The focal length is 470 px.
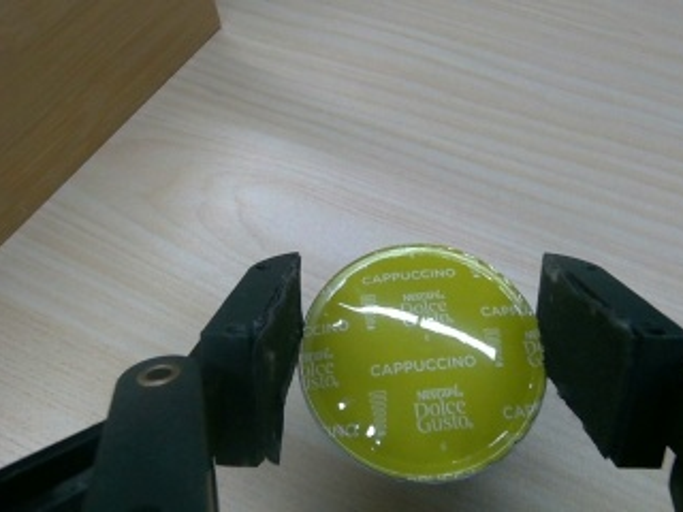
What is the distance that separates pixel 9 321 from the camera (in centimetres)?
15.5

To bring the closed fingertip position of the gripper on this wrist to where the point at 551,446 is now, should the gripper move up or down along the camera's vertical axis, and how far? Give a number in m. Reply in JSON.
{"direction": "down", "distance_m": 0.048}

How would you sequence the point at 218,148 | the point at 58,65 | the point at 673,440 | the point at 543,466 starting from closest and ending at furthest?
the point at 673,440
the point at 543,466
the point at 58,65
the point at 218,148

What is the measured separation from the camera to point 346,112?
7.77 inches

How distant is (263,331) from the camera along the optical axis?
0.07 meters

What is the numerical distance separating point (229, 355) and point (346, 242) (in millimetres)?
100

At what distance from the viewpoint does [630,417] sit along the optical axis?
6.5 cm

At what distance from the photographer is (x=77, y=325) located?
15.3cm

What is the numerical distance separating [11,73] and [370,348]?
14.5 centimetres

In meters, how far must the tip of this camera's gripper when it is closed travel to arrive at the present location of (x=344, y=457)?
0.06

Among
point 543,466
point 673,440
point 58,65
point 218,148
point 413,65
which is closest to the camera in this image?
point 673,440

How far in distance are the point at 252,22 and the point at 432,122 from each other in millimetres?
107

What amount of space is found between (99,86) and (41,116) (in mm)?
25

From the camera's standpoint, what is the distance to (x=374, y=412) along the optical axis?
0.08 m

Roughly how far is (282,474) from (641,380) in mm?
96

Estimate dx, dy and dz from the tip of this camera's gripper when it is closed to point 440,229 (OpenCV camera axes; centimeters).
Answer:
(1.8, -1.6, 5.4)

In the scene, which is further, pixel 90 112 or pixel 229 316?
pixel 90 112

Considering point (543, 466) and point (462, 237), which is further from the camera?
point (462, 237)

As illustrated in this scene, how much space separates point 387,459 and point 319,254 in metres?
0.09

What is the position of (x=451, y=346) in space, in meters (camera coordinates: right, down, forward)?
(0.020, 0.016, 0.082)

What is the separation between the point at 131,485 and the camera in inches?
1.88

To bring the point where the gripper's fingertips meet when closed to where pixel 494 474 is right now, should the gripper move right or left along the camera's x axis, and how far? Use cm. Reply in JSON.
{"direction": "right", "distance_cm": 2.4}

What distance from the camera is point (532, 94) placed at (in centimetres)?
20.0

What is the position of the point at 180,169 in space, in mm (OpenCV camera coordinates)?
(-62, -33, 184)

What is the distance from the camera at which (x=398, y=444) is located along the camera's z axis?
7.6 centimetres

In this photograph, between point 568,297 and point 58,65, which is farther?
point 58,65

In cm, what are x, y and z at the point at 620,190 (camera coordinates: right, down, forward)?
(10.8, -2.5, 17.1)
